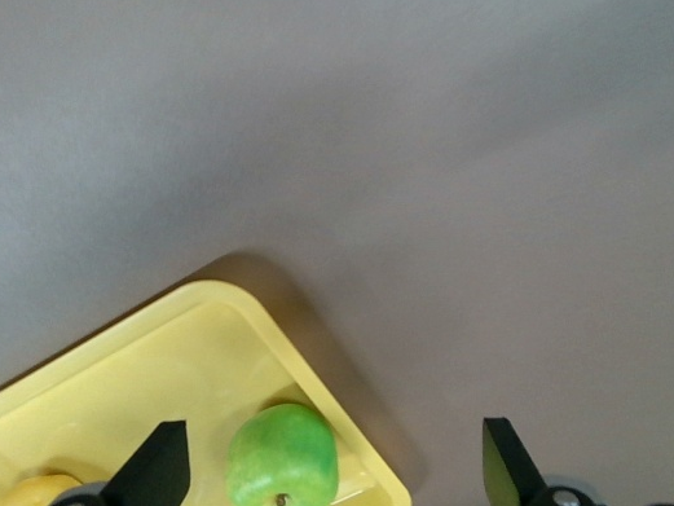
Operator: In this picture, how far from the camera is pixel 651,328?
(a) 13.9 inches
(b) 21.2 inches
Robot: a
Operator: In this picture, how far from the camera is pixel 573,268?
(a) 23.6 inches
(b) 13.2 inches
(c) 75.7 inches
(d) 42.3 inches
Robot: b
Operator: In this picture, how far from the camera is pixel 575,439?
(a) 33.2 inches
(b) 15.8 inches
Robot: b
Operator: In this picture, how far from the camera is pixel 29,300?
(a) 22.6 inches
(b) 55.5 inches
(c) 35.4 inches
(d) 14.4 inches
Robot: d
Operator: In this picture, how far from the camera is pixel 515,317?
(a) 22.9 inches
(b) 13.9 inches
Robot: b
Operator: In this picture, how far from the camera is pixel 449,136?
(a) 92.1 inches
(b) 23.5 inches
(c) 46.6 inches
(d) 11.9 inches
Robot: d
